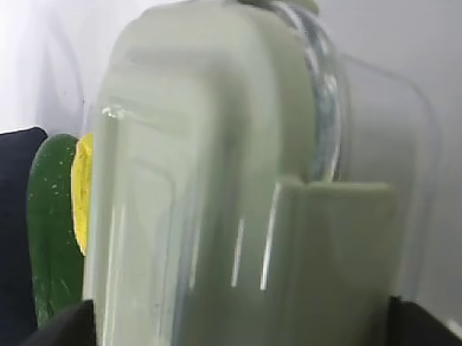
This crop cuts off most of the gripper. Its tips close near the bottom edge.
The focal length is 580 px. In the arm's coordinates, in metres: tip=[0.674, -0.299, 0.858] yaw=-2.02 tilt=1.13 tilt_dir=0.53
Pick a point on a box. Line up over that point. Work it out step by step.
Box: pixel (216, 286)
Where the gripper would land: (235, 338)
Offset right in the picture ≈ 0.009 m (measured in the arm's xy plane; from this camera angle, the point appears left of the landing spot)
Offset up in the picture ≈ 0.011 m
Picture right, in the arm's axes = (cos(yaw), sin(yaw)) = (cos(-2.02), sin(-2.02)) = (-0.434, -0.901)
Picture up, in the arm's axes = (-sin(yaw), cos(yaw)) = (0.901, -0.434)
Move = offset right × picture right + offset up × picture up = 0.009 × (-0.434, -0.901) + 0.011 × (0.901, -0.434) = (0.006, -0.013) m
Goal = tip + move = (0.674, -0.299) + (0.006, -0.013) = (0.680, -0.312) m
Length of the move = √(0.006² + (-0.013)²) = 0.014 m
Lined up to begin with (within 0.02 m)? 0.014 < 0.02, so yes
